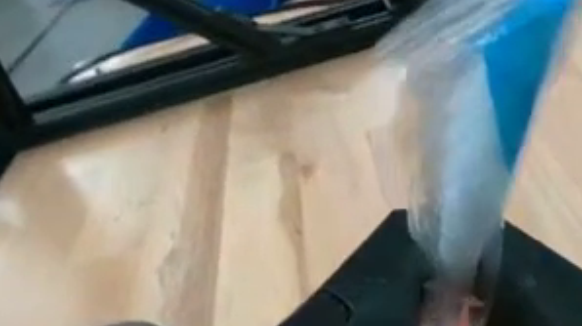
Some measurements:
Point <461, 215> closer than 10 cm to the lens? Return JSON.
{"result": true}
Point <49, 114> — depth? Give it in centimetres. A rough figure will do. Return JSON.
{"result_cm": 55}
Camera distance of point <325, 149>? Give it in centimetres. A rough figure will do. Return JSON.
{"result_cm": 40}
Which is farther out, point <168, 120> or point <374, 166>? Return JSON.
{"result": "point <168, 120>"}
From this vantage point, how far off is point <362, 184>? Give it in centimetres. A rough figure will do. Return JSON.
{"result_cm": 36}
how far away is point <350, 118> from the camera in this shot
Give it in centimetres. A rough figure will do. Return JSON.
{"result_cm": 43}
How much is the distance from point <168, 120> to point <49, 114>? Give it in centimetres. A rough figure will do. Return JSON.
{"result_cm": 11}
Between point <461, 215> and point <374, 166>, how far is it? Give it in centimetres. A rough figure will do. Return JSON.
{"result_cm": 29}
